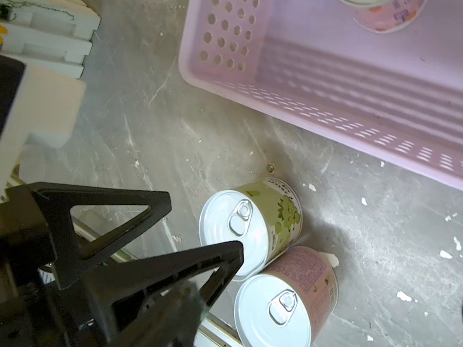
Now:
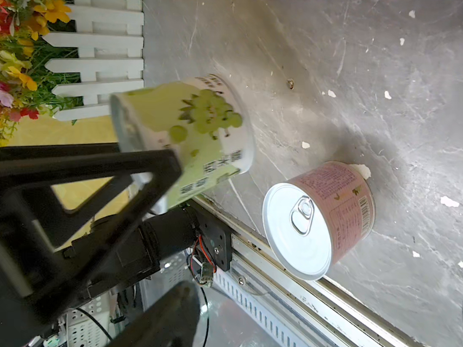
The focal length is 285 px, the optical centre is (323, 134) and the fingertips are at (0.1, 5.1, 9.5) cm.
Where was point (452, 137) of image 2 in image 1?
[411, 246]
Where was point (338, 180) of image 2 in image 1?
[314, 270]
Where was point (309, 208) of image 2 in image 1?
[291, 301]
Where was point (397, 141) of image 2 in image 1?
[367, 240]
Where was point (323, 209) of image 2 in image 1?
[306, 302]
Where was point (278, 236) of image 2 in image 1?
[250, 326]
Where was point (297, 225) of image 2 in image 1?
[275, 316]
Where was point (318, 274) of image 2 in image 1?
out of view
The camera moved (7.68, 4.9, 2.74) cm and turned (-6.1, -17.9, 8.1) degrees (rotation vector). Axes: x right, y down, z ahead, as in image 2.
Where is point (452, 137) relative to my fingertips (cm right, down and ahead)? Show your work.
In image 1: (411, 246)
Lens distortion: small
Without the rotation = (411, 246) rotated by (6.1, 17.9, -8.1) degrees = (533, 206)
Parallax in x = 533 - 452 = 81 px
Pixels from centre = 533 - 323 = 210 px
Depth = (focal length * move right - pixels from centre * move ahead) / parallax = (285 * 7.68 - 210 * 2.74) / 81 = (2188.8 - 575.4) / 81 = 1613.4 / 81 = 19.9 cm
Right of the camera = (x - centre x) * depth / focal length = (452 - 323) * 19.9 / 285 = 9.0 cm
Down from the camera = (y - centre y) * depth / focal length = (137 - 134) * 19.9 / 285 = 0.2 cm
From the fingertips = (right, down, depth) - fingertips = (9.0, 0.2, 19.9) - (0.1, 5.1, 9.5) = (8.9, -4.9, 10.4) cm
Between the fingers? no
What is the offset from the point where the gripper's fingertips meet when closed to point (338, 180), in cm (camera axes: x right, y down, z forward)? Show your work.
In image 1: (314, 270)
Lens distortion: small
Without the rotation = (314, 270) rotated by (6.1, 17.9, -8.1) degrees = (421, 234)
Parallax in x = 421 - 338 = 83 px
Pixels from centre = 421 - 323 = 98 px
Depth = (focal length * move right - pixels from centre * move ahead) / parallax = (285 * 7.68 - 98 * 2.74) / 83 = (2188.8 - 268.52) / 83 = 1920.28 / 83 = 23.1 cm
Right of the camera: about 1.2 cm
Down from the camera: about 3.4 cm
From the fingertips = (right, down, depth) - fingertips = (1.2, 3.4, 23.1) - (0.1, 5.1, 9.5) = (1.1, -1.7, 13.6) cm
Between the fingers? no
